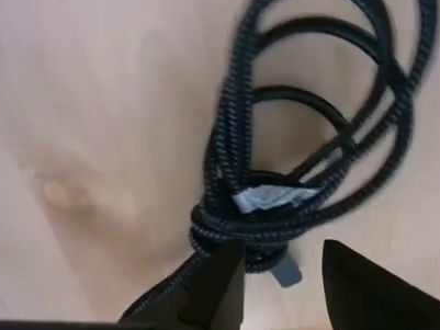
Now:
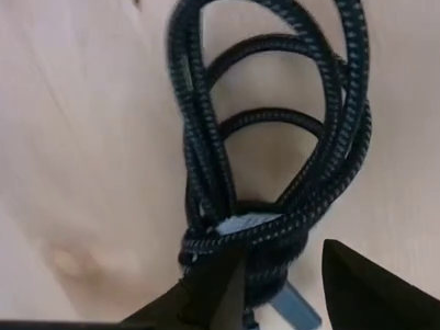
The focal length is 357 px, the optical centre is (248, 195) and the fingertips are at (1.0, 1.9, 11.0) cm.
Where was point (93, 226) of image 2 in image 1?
[94, 163]
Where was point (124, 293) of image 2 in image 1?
[116, 234]
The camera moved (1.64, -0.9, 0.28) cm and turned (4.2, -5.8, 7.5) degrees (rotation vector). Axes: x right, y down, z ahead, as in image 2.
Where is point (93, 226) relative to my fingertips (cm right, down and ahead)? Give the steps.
Same point in image 1: (94, 163)
Lens distortion: small
With the camera's turn undone = (94, 163) rotated by (-4.2, 5.8, -7.5) degrees = (134, 207)
Shift in x = 134 - 93 = 41 px
Pixels from centre = 134 - 248 = -114 px
Depth = (focal length * move right - pixels from centre * move ahead) / shift = (357 * 1.64 - (-114) * 0.28) / 41 = (585.48 - (-31.92)) / 41 = 617.4 / 41 = 15.1 cm
Right of the camera = (x - centre x) * depth / focal length = (93 - 248) * 15.1 / 357 = -6.6 cm
Down from the camera = (y - centre y) * depth / focal length = (226 - 195) * 15.1 / 357 = 1.3 cm
Offset = (right, down, depth) - fingertips = (-6.6, 1.3, 15.1) - (1.0, 1.9, 11.0) = (-7.6, -0.6, 4.1) cm
Between the fingers? no
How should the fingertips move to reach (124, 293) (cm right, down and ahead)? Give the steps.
Same point in image 1: (116, 234)
Lens distortion: small
With the camera's turn undone = (116, 234) rotated by (-4.2, 5.8, -7.5) degrees = (162, 273)
Shift in x = 162 - 124 = 38 px
Pixels from centre = 162 - 248 = -86 px
Depth = (focal length * move right - pixels from centre * move ahead) / shift = (357 * 1.64 - (-86) * 0.28) / 38 = (585.48 - (-24.08)) / 38 = 609.56 / 38 = 16.0 cm
Right of the camera = (x - centre x) * depth / focal length = (124 - 248) * 16.0 / 357 = -5.6 cm
Down from the camera = (y - centre y) * depth / focal length = (293 - 195) * 16.0 / 357 = 4.4 cm
Offset = (right, down, depth) - fingertips = (-5.6, 4.4, 16.0) - (1.0, 1.9, 11.0) = (-6.6, 2.5, 5.0) cm
Between the fingers? no
